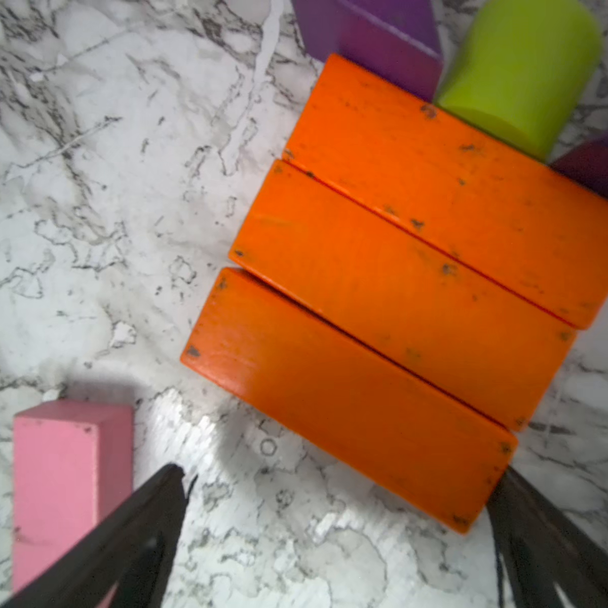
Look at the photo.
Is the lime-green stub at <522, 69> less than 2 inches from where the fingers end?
no

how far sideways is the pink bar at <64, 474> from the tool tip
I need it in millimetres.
left by 82 millimetres

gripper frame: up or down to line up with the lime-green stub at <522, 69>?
up

